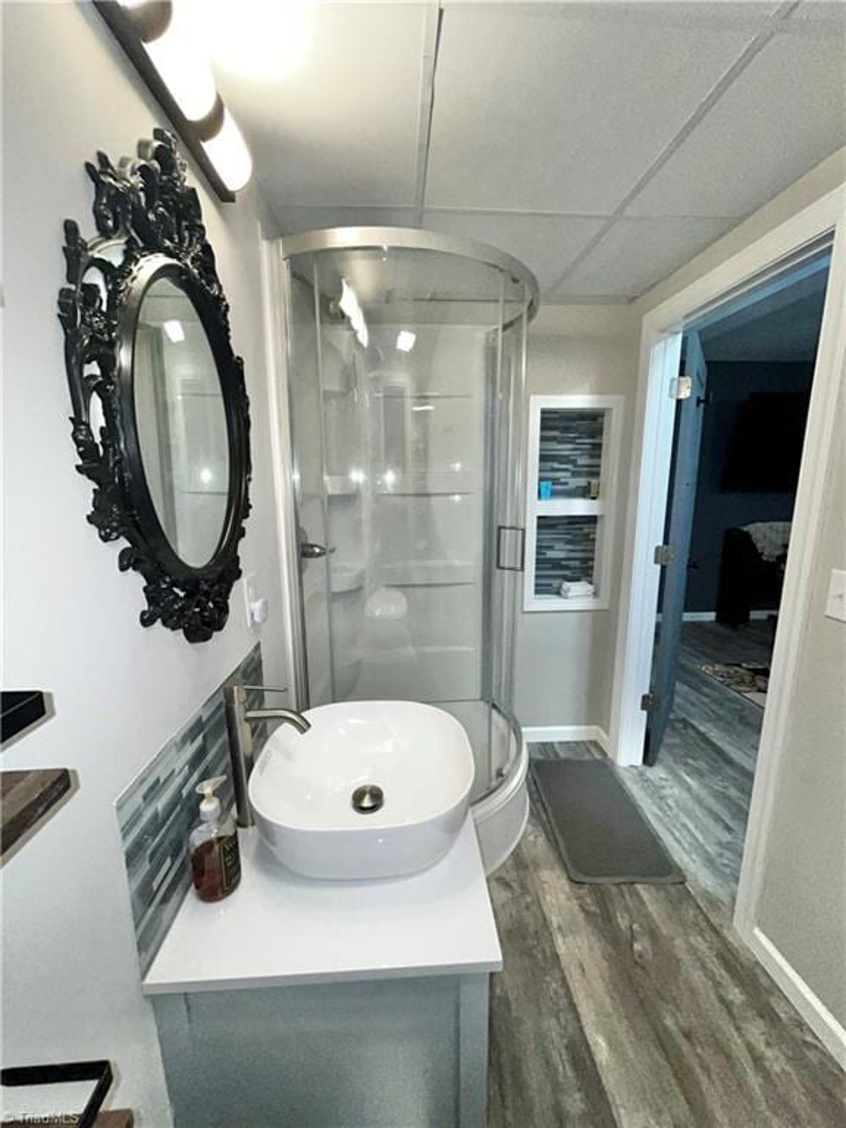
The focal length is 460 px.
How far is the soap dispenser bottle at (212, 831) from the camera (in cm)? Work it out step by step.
Edges: (209, 779), (218, 901)
Actual size ~ 23.2 cm
Size in pixels = sqrt((218 - 209)**2 + (901 - 779)**2) = 122 px
Depth = focal length * actual size / size in pixels = 460 * 23.2 / 122 = 87.5 cm
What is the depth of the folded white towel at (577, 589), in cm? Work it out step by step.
Edges: (559, 591), (594, 588)
Actual size ~ 19.3 cm
Size in pixels = sqrt((594 - 559)**2 + (591 - 588)**2) = 35 px
Depth = focal length * actual size / size in pixels = 460 * 19.3 / 35 = 253.7 cm
